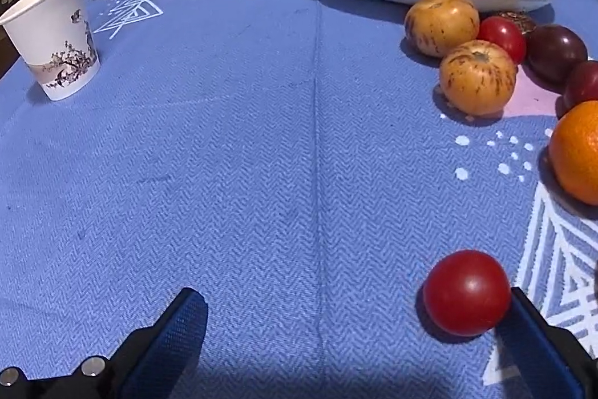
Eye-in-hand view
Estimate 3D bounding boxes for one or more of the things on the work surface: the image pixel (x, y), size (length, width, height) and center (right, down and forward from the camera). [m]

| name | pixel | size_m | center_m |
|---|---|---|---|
| red cherry tomato | [467, 293] | [0.024, 0.024, 0.023] | [0.049, 0.032, 0.096] |

